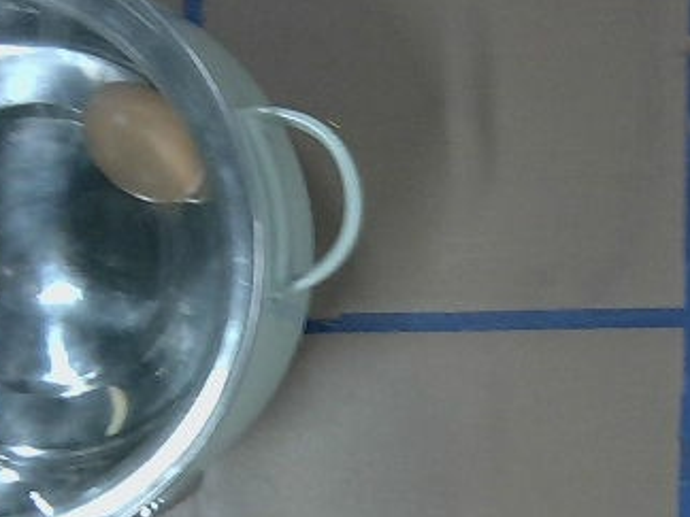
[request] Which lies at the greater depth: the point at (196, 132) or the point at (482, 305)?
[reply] the point at (482, 305)
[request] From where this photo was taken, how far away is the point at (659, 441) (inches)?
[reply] approximately 18.9 inches
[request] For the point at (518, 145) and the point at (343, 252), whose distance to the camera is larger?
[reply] the point at (518, 145)
